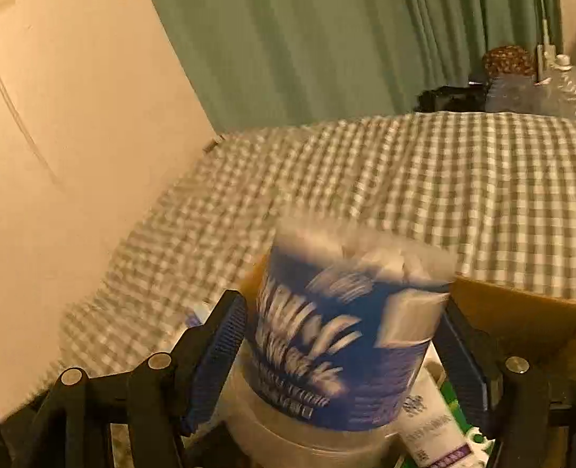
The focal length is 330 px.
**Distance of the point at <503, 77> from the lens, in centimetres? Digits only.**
132.0

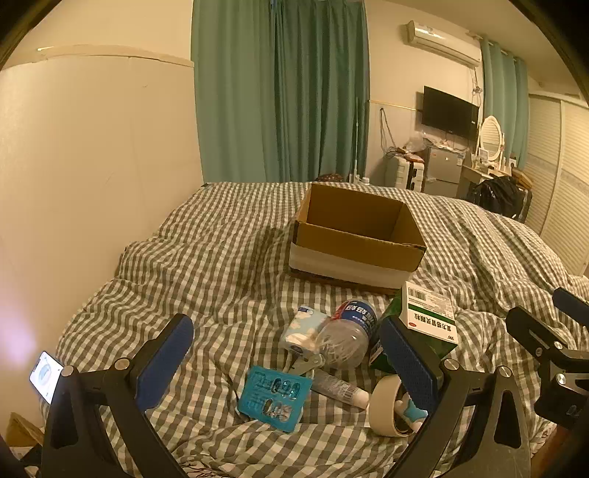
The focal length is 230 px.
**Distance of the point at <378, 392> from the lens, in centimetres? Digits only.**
19.0

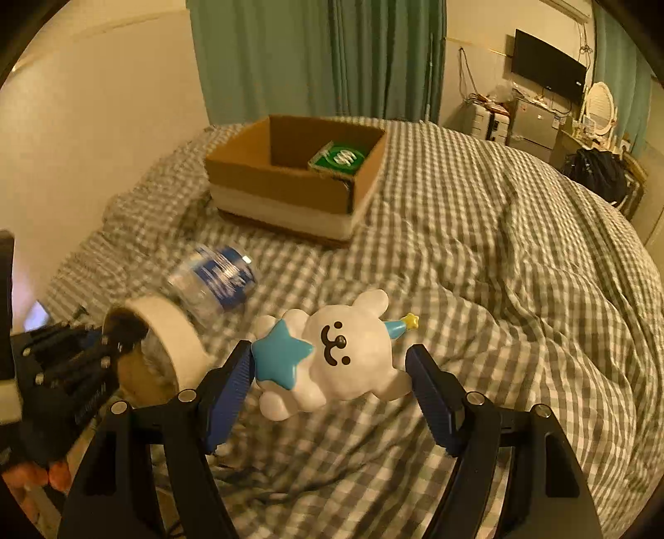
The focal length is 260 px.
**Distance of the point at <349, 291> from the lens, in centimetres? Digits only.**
27.0

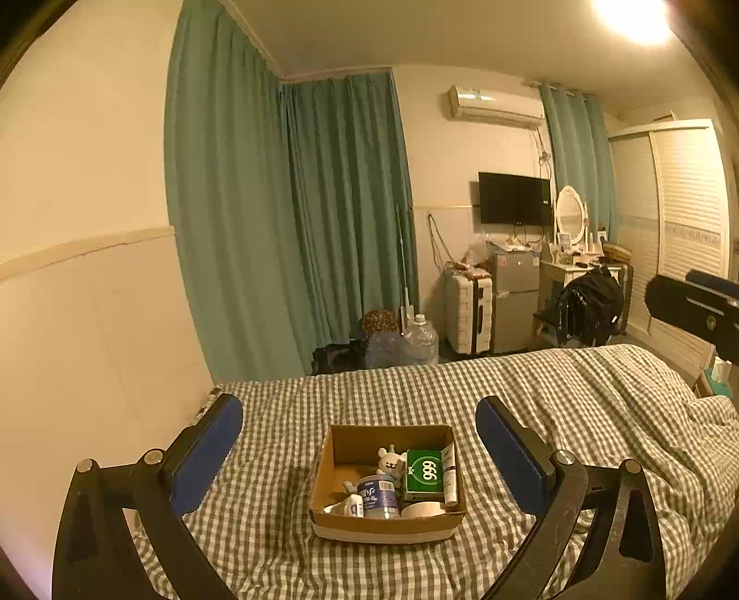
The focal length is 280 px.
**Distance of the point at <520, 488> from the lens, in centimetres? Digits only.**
6.7

